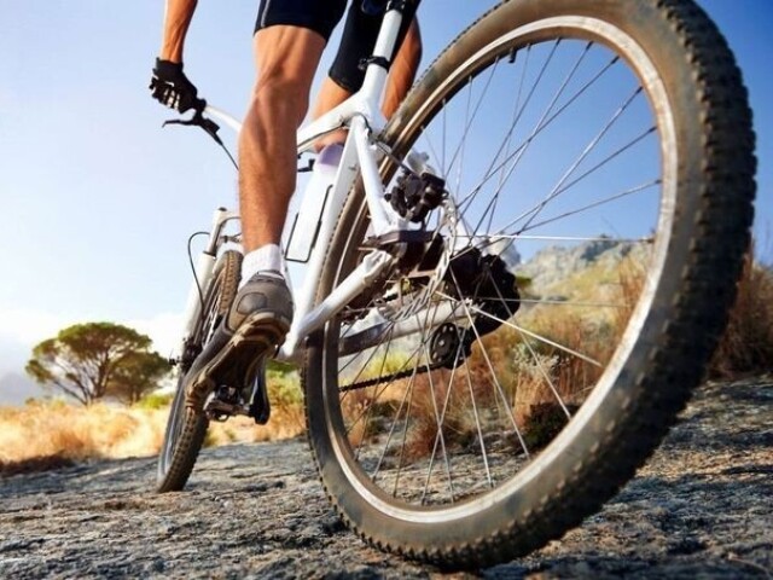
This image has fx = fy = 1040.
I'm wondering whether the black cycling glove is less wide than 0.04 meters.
no
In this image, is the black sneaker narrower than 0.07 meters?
no
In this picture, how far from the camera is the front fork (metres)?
around 2.46 meters
